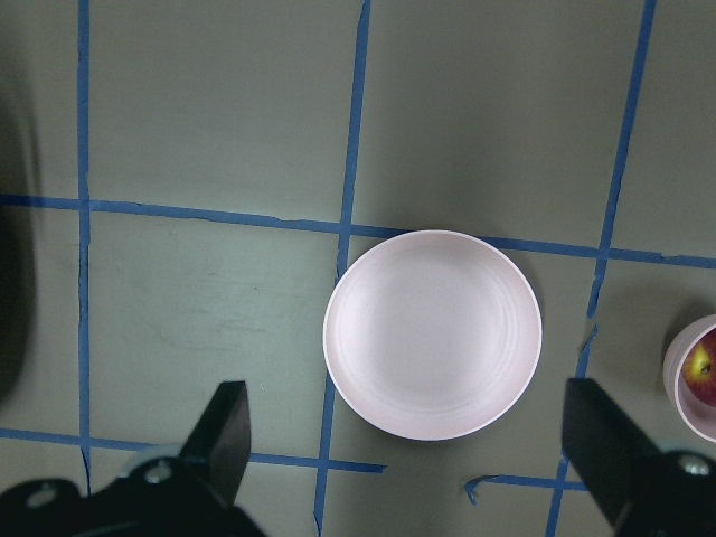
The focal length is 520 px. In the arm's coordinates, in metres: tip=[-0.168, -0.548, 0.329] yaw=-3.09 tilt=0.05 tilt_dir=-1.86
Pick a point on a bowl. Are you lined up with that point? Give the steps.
Bowl: at (697, 414)
Where the gripper would land: (382, 254)
Offset right in the image ~ 0.288 m
Offset up in the image ~ -0.154 m
Image right, in the arm's axes = (cos(yaw), sin(yaw)) = (cos(-3.09), sin(-3.09)) = (-0.999, -0.052)
Image up, in the arm's axes = (-sin(yaw), cos(yaw)) = (0.052, -0.999)
Move = offset right * image right + offset up * image up = 0.288 * (-0.999, -0.052) + (-0.154) * (0.052, -0.999) = (-0.296, 0.139) m
Goal = tip + move = (-0.168, -0.548) + (-0.296, 0.139) = (-0.464, -0.409) m
Distance to move = sqrt((-0.296)**2 + 0.139**2) = 0.327 m
Lined up (within 0.02 m)? 0.327 >= 0.02, so no
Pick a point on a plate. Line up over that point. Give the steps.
Plate: at (433, 321)
Where the gripper would land: (382, 254)
Offset right in the image ~ 0.047 m
Offset up in the image ~ -0.067 m
Image right, in the arm's axes = (cos(yaw), sin(yaw)) = (cos(-3.09), sin(-3.09)) = (-0.999, -0.052)
Image up, in the arm's axes = (-sin(yaw), cos(yaw)) = (0.052, -0.999)
Move = offset right * image right + offset up * image up = 0.047 * (-0.999, -0.052) + (-0.067) * (0.052, -0.999) = (-0.050, 0.064) m
Goal = tip + move = (-0.168, -0.548) + (-0.050, 0.064) = (-0.218, -0.484) m
Distance to move = sqrt((-0.050)**2 + 0.064**2) = 0.081 m
Lined up before moving (within 0.02 m)? 0.081 >= 0.02, so no
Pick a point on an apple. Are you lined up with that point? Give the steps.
Apple: at (699, 366)
Where the gripper would land: (382, 254)
Offset right in the image ~ 0.293 m
Offset up in the image ~ -0.111 m
Image right, in the arm's axes = (cos(yaw), sin(yaw)) = (cos(-3.09), sin(-3.09)) = (-0.999, -0.052)
Image up, in the arm's axes = (-sin(yaw), cos(yaw)) = (0.052, -0.999)
Move = offset right * image right + offset up * image up = 0.293 * (-0.999, -0.052) + (-0.111) * (0.052, -0.999) = (-0.298, 0.096) m
Goal = tip + move = (-0.168, -0.548) + (-0.298, 0.096) = (-0.466, -0.452) m
Distance to move = sqrt((-0.298)**2 + 0.096**2) = 0.313 m
Lined up (within 0.02 m)? 0.313 >= 0.02, so no
